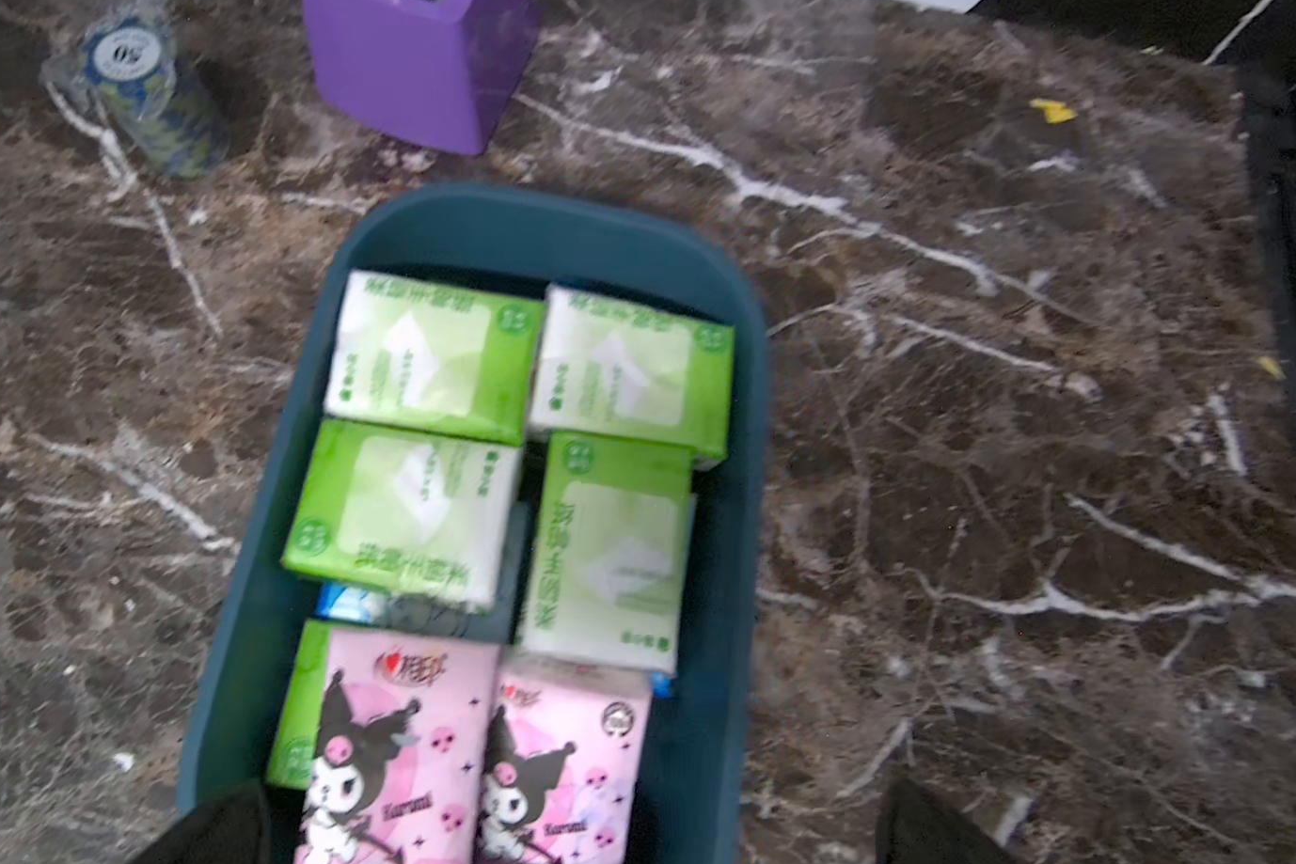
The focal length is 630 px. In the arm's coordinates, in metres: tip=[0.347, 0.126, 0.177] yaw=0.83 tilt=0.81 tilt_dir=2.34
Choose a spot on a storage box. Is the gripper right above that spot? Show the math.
Storage box: pixel (229, 656)
Spot straight below the gripper: (546, 751)
Gap right in the picture: about -0.100 m
Gap up in the picture: about 0.026 m
Picture right, in the arm's axes = (cos(yaw), sin(yaw)) = (cos(0.83), sin(0.83)) = (0.675, 0.738)
Picture up, in the arm's axes = (-sin(yaw), cos(yaw)) = (-0.738, 0.675)
Move = gap right * picture right + gap up * picture up = -0.100 * (0.675, 0.738) + 0.026 * (-0.738, 0.675) = (-0.087, -0.056) m
Goal = tip + move = (0.347, 0.126) + (-0.087, -0.056) = (0.260, 0.070) m
Distance to move = sqrt((-0.087)^2 + (-0.056)^2) = 0.103 m
Lined up (within 0.02 m)? 0.103 >= 0.02, so no
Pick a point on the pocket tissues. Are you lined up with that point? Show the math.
Pocket tissues: pixel (434, 353)
Spot straight below the gripper: (546, 751)
Gap right in the picture: about -0.043 m
Gap up in the picture: about 0.123 m
Picture right, in the arm's axes = (cos(yaw), sin(yaw)) = (cos(0.83), sin(0.83)) = (0.675, 0.738)
Picture up, in the arm's axes = (-sin(yaw), cos(yaw)) = (-0.738, 0.675)
Move = gap right * picture right + gap up * picture up = -0.043 * (0.675, 0.738) + 0.123 * (-0.738, 0.675) = (-0.120, 0.051) m
Goal = tip + move = (0.347, 0.126) + (-0.120, 0.051) = (0.227, 0.177) m
Distance to move = sqrt((-0.120)^2 + 0.051^2) = 0.130 m
Lined up (within 0.02 m)? 0.130 >= 0.02, so no
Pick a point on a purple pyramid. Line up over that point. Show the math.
Purple pyramid: pixel (415, 52)
Spot straight below the gripper: (546, 751)
Gap right in the picture: about -0.063 m
Gap up in the picture: about 0.266 m
Picture right, in the arm's axes = (cos(yaw), sin(yaw)) = (cos(0.83), sin(0.83)) = (0.675, 0.738)
Picture up, in the arm's axes = (-sin(yaw), cos(yaw)) = (-0.738, 0.675)
Move = gap right * picture right + gap up * picture up = -0.063 * (0.675, 0.738) + 0.266 * (-0.738, 0.675) = (-0.239, 0.133) m
Goal = tip + move = (0.347, 0.126) + (-0.239, 0.133) = (0.108, 0.259) m
Distance to move = sqrt((-0.239)^2 + 0.133^2) = 0.274 m
Lined up to begin with (within 0.02 m)? 0.274 >= 0.02, so no
